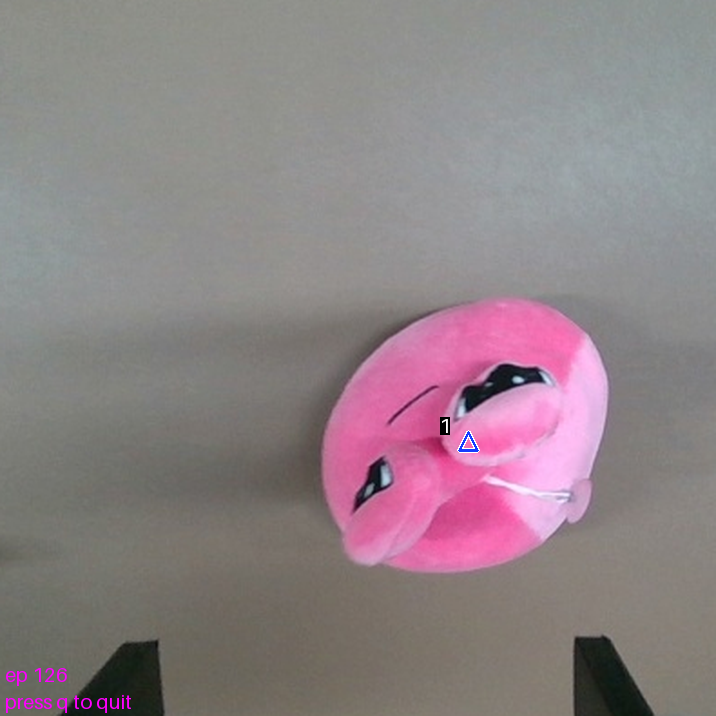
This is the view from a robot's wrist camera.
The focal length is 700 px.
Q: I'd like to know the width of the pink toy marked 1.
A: 16.7 cm
